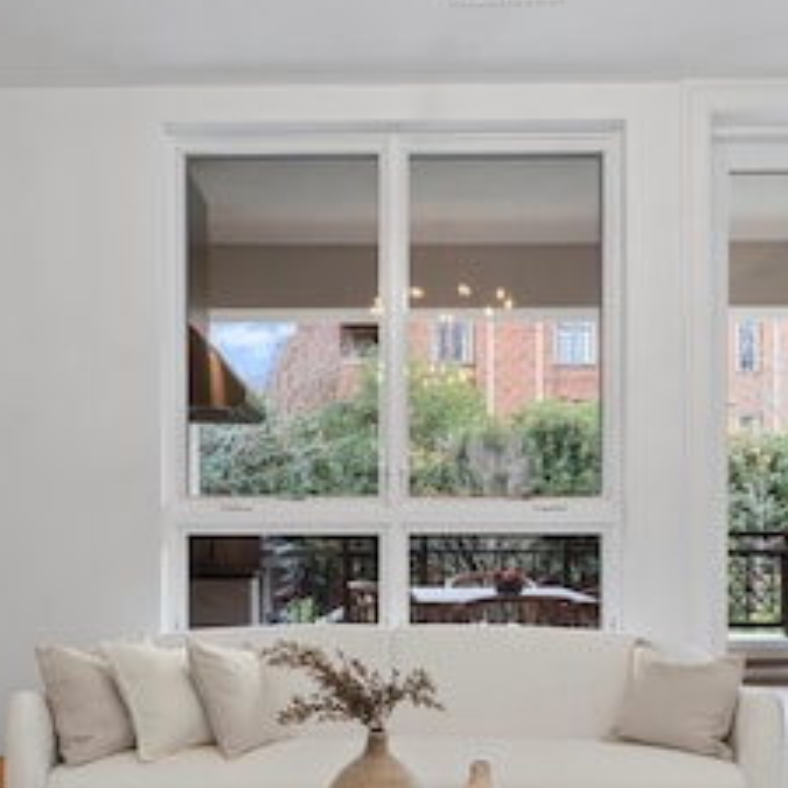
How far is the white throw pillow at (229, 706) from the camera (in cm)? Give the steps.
Edge pixels: (198, 640), (239, 757)
Real size ≈ 38.5 cm
Apparent size = √((239 − 198)² + (757 − 640)²) = 124 px
Focal length ≈ 1100 px
Depth = focal length × real size / apparent size = 1100 × 38.5 / 124 = 341.5 cm
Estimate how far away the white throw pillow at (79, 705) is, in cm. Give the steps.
Edge pixels: (58, 645), (87, 764)
Real size ≈ 37.3 cm
Apparent size = √((87 − 58)² + (764 − 645)²) = 122 px
Depth = focal length × real size / apparent size = 1100 × 37.3 / 122 = 336.3 cm
